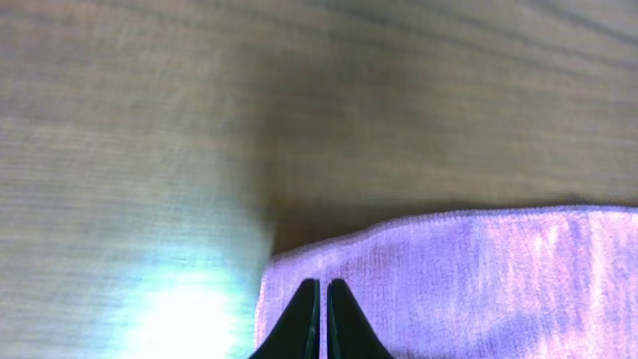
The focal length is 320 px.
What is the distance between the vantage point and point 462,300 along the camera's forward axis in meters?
0.176

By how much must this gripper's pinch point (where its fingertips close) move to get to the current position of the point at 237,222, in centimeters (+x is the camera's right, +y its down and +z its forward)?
(-3.9, -1.3, 5.9)

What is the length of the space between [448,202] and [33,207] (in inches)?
7.67

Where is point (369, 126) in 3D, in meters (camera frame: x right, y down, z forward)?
(0.024, -0.027, 0.161)

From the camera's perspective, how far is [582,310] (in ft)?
0.614

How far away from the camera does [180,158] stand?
14.8cm

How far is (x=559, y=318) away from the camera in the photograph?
184 millimetres

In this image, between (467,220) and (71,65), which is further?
(467,220)

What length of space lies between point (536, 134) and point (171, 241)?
197 mm

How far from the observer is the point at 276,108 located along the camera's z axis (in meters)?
0.153

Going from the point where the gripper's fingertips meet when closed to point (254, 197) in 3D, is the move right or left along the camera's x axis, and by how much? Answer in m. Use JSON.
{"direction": "left", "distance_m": 0.031}

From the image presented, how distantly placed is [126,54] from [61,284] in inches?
4.21

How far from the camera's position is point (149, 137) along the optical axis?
0.476 ft

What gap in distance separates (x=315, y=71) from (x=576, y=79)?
0.146 metres

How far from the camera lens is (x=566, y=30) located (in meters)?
0.175

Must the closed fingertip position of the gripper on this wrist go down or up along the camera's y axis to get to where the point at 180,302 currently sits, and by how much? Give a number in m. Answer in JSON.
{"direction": "down", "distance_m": 0.024}

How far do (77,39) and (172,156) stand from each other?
0.207ft

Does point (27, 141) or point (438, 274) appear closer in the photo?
point (27, 141)

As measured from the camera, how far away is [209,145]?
150 millimetres

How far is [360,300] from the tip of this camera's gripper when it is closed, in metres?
0.076

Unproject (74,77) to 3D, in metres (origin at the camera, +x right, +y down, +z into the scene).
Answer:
(-0.107, -0.045, 0.139)

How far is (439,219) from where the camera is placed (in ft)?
0.558

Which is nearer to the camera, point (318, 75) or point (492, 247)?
point (318, 75)

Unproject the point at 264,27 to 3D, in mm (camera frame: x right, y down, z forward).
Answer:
(-26, -71, 150)

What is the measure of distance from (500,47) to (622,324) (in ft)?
0.590
